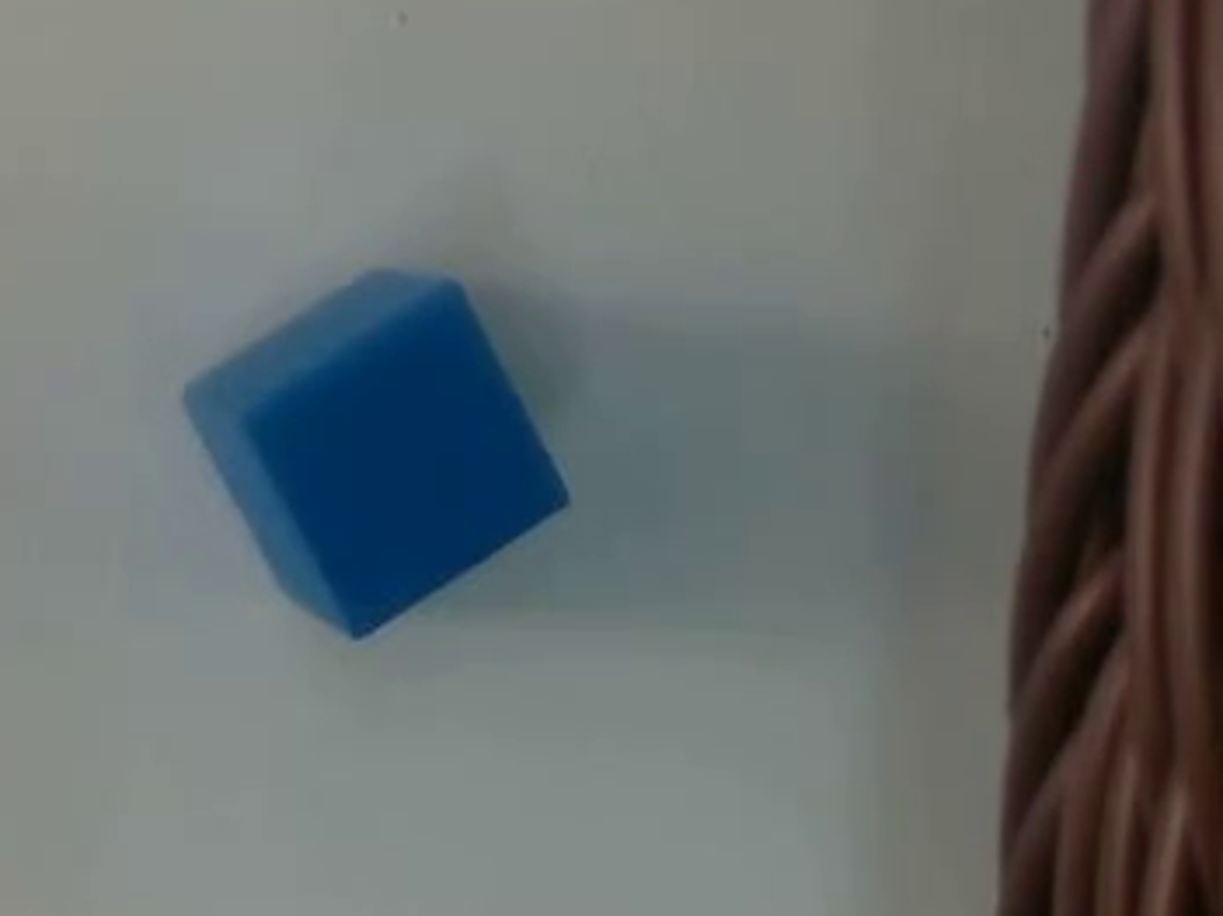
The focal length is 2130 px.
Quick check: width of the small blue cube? Around 36 mm, I'd say.
